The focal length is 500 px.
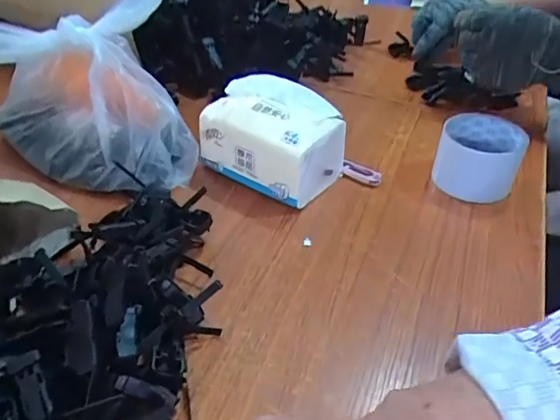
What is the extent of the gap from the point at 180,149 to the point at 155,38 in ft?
0.755

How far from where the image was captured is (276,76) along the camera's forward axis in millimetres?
542

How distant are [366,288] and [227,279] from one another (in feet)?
0.392

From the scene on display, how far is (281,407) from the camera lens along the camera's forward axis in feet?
1.119

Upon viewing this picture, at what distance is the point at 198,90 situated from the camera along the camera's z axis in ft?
2.293

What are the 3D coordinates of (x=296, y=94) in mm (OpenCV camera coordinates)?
(18, -122, 527)

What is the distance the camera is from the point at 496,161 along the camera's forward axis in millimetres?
495

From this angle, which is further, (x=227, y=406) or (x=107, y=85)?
(x=107, y=85)

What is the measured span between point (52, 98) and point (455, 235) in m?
0.439

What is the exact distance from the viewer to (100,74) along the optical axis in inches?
19.02

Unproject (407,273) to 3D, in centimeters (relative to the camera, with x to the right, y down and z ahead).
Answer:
(11.2, 5.6, 43.9)

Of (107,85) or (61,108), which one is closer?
(107,85)

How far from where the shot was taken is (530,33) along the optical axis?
0.558 m

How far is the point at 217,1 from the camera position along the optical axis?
2.469 ft

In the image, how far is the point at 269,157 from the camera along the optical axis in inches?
18.97

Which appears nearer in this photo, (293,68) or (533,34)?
(533,34)

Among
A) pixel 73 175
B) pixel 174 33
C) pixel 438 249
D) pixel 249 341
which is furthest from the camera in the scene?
pixel 174 33

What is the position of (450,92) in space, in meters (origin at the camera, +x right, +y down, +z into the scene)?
(0.240, -0.166, 0.701)

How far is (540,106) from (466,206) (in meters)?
0.289

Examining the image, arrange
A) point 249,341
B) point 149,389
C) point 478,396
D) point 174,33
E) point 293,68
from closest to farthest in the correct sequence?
point 478,396, point 149,389, point 249,341, point 174,33, point 293,68

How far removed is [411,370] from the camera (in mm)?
375

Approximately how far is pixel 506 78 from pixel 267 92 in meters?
0.321

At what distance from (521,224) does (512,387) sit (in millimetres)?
280
